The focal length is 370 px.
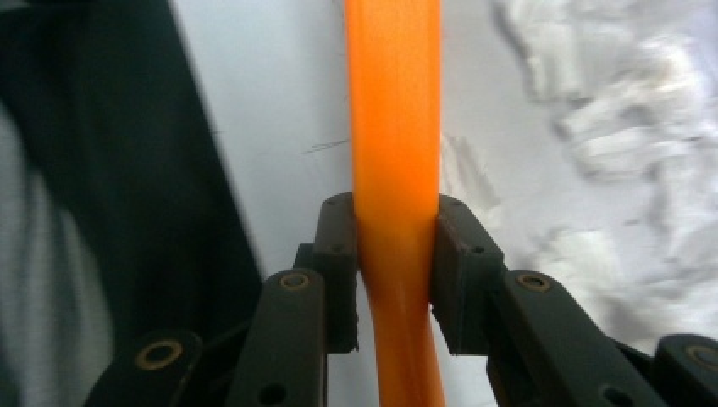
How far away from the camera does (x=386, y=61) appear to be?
8.1cm

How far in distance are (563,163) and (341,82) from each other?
0.101 m

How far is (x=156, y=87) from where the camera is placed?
0.613 feet

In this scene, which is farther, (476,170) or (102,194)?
(102,194)

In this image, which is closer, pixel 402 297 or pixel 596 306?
pixel 402 297

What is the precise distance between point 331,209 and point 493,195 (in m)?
0.084

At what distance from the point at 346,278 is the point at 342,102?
109 mm

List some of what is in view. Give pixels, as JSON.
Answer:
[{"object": "dark blurred band", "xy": [127, 170]}]

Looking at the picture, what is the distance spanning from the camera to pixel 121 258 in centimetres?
19.3

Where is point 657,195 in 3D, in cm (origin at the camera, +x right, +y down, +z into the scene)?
(11.7, -0.3, 14.2)

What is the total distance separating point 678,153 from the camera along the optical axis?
0.140m

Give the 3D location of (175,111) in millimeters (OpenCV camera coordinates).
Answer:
(-91, -47, 183)

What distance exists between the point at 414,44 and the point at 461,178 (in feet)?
0.280

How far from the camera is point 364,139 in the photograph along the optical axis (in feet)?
0.284

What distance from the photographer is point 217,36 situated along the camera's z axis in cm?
17.9

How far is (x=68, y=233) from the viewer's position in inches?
7.89

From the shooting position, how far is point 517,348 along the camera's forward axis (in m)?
0.066

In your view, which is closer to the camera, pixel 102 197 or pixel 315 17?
pixel 315 17
